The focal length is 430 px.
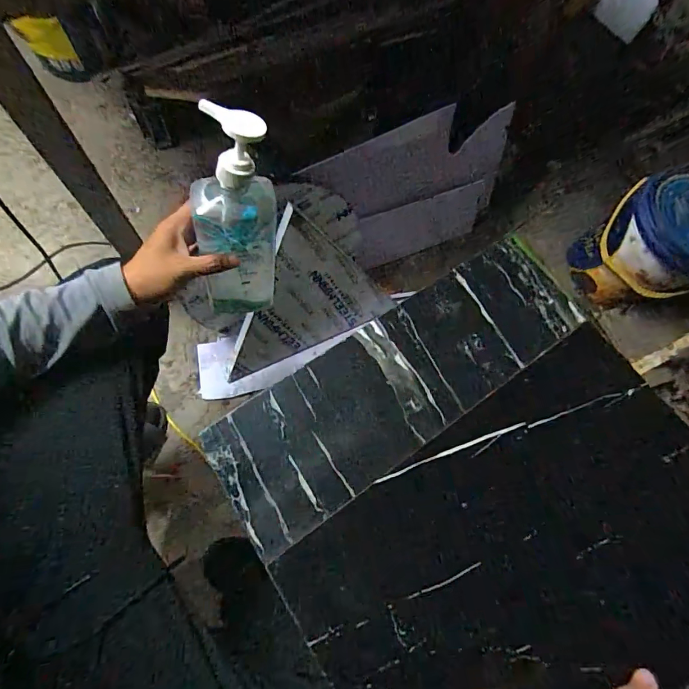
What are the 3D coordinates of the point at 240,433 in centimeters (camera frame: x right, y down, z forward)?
(-9.8, 8.2, 40.5)

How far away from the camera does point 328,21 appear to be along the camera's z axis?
0.626m

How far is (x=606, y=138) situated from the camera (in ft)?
4.251

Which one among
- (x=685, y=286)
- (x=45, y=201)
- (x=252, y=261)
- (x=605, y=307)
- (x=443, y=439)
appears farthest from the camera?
(x=45, y=201)

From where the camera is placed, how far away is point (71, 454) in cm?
42.9

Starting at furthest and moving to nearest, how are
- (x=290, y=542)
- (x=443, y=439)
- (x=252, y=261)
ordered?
(x=252, y=261) > (x=443, y=439) > (x=290, y=542)

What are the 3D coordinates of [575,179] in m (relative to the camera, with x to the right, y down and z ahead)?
(0.728, -0.524, 1.341)

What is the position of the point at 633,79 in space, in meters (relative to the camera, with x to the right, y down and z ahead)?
(0.825, -0.761, 1.197)

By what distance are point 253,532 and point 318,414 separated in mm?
114

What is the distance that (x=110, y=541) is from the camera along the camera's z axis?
1.425 ft

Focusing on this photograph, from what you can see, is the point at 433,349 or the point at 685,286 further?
the point at 685,286

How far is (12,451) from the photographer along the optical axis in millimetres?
404

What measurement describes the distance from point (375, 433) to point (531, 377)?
0.174m

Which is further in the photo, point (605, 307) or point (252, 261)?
point (605, 307)

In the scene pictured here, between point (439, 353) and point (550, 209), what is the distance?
820 millimetres

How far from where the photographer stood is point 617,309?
97.4 cm

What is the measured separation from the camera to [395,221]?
3.359 feet

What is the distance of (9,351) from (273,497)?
0.286 m

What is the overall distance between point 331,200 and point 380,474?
56.9 centimetres

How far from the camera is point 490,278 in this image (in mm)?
490

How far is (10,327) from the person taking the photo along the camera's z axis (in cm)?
39.1

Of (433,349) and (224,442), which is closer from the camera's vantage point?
(224,442)

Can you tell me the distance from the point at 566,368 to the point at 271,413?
12.06 inches
